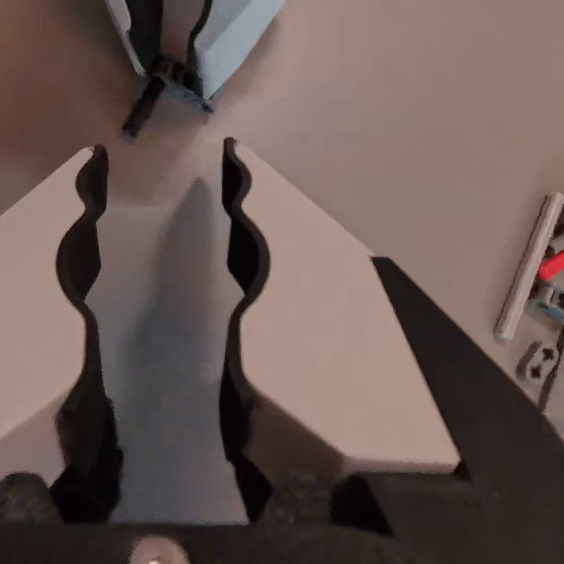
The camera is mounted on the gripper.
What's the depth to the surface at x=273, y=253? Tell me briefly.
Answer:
Somewhere near 9.6 centimeters.
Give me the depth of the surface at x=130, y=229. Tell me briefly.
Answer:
Roughly 15.3 centimeters.
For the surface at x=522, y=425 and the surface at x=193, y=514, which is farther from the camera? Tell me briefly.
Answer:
The surface at x=193, y=514 is further away.
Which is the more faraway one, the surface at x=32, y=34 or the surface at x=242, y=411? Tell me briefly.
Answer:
The surface at x=32, y=34 is the farther one.
